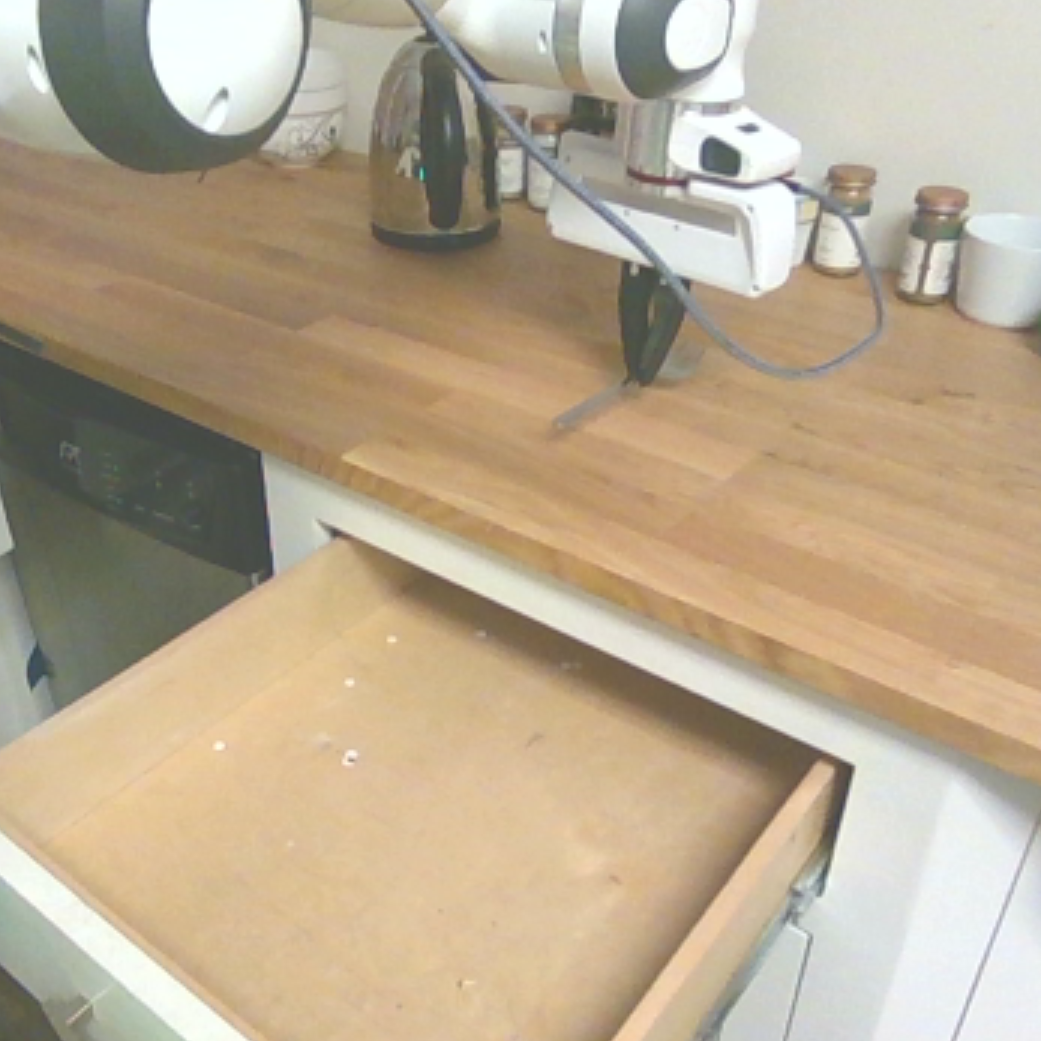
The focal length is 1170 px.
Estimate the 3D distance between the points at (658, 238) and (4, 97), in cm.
53.1
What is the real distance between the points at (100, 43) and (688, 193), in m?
0.53
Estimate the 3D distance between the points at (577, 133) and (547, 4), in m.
0.18
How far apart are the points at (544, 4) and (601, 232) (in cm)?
20.7
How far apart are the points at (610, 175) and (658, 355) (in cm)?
14.0
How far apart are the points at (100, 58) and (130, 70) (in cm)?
1.0
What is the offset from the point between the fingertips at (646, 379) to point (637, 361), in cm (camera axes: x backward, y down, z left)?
1.4, -1.2, 1.0
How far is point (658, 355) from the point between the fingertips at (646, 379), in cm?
2.9
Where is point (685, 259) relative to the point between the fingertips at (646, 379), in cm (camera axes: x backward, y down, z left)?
8.6, -7.6, -1.2
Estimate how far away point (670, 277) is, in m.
0.86
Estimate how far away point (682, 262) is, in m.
0.84
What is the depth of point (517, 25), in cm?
73.3
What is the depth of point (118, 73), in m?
0.39
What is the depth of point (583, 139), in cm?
88.9
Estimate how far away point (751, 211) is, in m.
0.78
